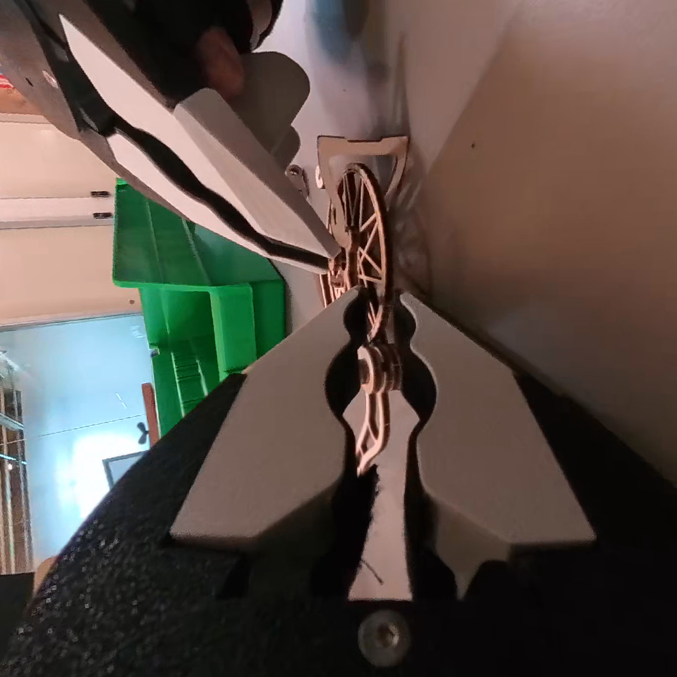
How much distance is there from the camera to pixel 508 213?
0.10 meters

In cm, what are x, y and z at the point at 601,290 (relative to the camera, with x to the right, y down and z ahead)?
(5.4, -1.0, 8.4)

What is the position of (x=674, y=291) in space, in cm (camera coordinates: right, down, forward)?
(5.9, -0.8, 7.0)

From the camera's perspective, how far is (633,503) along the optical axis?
0.212ft

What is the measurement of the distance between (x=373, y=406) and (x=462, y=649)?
111mm

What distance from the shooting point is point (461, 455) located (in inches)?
2.96

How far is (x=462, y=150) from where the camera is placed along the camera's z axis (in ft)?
0.38

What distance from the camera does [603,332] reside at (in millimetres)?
85

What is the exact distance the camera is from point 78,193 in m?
4.41

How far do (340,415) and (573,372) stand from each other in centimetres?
5.5

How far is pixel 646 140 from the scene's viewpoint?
7.1 cm

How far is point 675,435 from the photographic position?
7.4 centimetres

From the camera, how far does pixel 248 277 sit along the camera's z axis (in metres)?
0.30

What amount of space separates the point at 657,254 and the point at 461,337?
0.148ft

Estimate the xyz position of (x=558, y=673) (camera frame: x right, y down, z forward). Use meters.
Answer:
(0.024, 0.036, 0.045)
